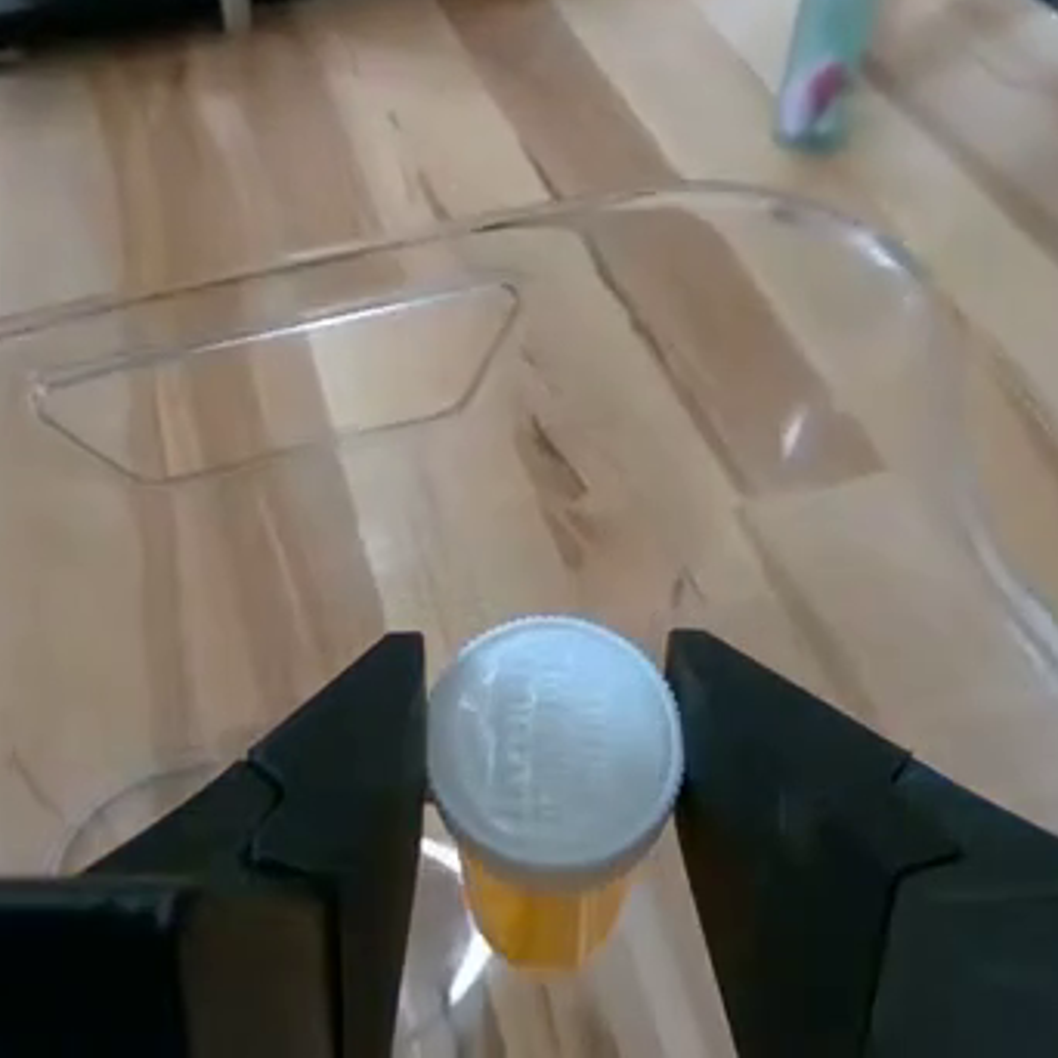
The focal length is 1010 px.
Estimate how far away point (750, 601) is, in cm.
22.9
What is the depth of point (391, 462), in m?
0.255
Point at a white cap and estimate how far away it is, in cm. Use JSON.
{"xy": [549, 740], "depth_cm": 9.4}
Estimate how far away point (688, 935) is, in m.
0.187
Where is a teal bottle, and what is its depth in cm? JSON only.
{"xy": [827, 35], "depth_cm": 31.5}
